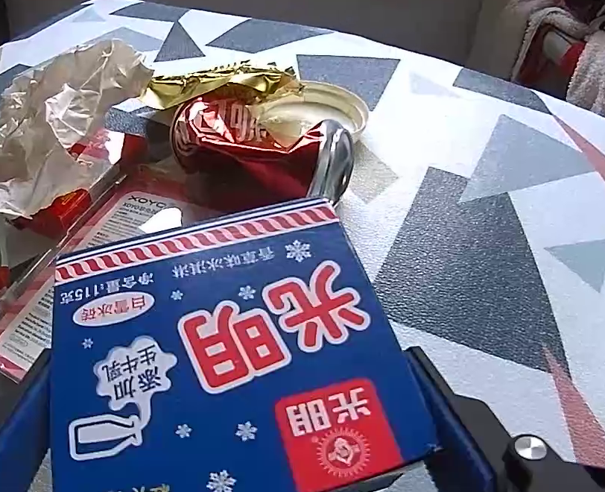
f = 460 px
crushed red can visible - True.
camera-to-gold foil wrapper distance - 25 cm.
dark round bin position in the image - Not in view.
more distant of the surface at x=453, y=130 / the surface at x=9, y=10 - The surface at x=9, y=10.
